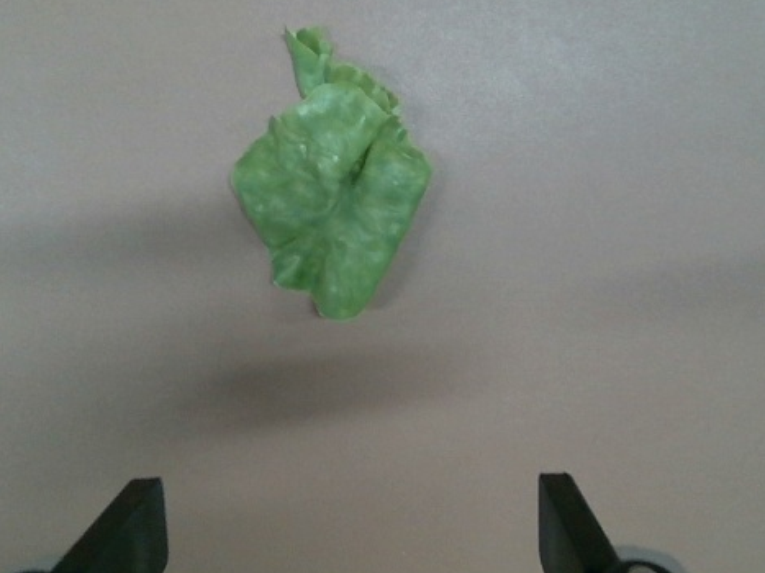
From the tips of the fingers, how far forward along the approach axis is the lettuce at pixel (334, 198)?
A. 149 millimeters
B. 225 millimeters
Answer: A. 149 millimeters
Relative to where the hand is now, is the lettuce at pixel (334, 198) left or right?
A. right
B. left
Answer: B. left
